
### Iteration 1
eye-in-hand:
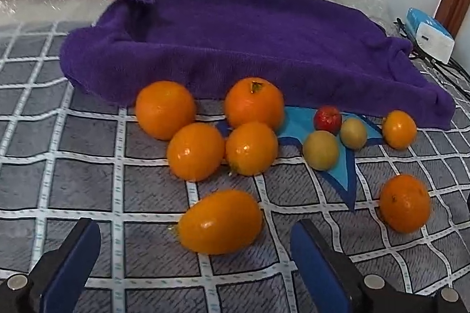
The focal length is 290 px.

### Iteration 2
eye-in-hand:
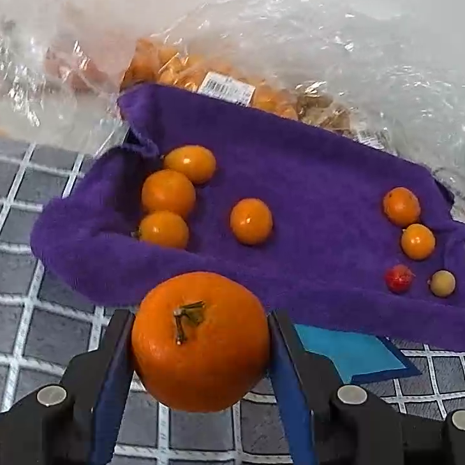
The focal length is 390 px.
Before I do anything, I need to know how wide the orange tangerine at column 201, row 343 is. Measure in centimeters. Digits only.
3.8
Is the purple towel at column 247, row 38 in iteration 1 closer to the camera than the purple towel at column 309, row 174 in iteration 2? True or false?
True
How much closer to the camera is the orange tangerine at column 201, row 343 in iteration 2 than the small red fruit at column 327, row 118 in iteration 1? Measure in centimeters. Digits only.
11.0
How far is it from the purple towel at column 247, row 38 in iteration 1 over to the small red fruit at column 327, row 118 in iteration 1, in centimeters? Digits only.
13.6
